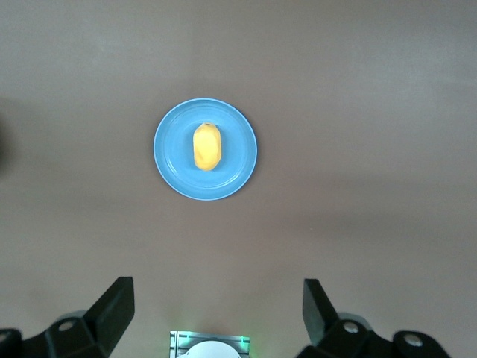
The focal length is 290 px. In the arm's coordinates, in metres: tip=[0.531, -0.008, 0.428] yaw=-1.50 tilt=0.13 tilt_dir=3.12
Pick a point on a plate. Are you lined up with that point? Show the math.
Plate: pixel (235, 159)
Going straight down, the gripper lands at: (235, 158)
Offset right in the picture ≈ 0.000 m
Offset up in the picture ≈ -0.002 m
Picture right, in the arm's axes = (cos(yaw), sin(yaw)) = (cos(-1.50), sin(-1.50)) = (0.071, -0.997)
Picture up, in the arm's axes = (-sin(yaw), cos(yaw)) = (0.997, 0.071)
Move = offset right × picture right + offset up × picture up = 0.000 × (0.071, -0.997) + (-0.002) × (0.997, 0.071) = (-0.002, 0.000) m
New position = tip + move = (0.531, -0.008) + (-0.002, 0.000) = (0.529, -0.008) m
Length of the move = √((-0.002)² + 0.000²) = 0.002 m
Lined up (within 0.02 m)? 0.002 < 0.02, so yes
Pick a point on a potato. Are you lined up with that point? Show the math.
Potato: pixel (208, 146)
Going straight down, the gripper lands at: (235, 158)
Offset right in the picture ≈ -0.047 m
Offset up in the picture ≈ 0.030 m
Picture right, in the arm's axes = (cos(yaw), sin(yaw)) = (cos(-1.50), sin(-1.50)) = (0.071, -0.997)
Picture up, in the arm's axes = (-sin(yaw), cos(yaw)) = (0.997, 0.071)
Move = offset right × picture right + offset up × picture up = -0.047 × (0.071, -0.997) + 0.030 × (0.997, 0.071) = (0.027, 0.049) m
New position = tip + move = (0.531, -0.008) + (0.027, 0.049) = (0.558, 0.041) m
Length of the move = √(0.027² + 0.049²) = 0.056 m
Lined up (within 0.02 m)? 0.056 ≥ 0.02, so no
